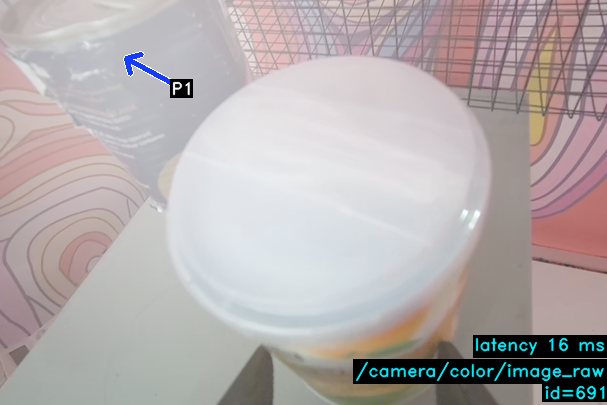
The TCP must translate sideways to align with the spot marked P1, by 7.0 centimeters left.
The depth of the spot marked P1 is 10.7 centimeters.
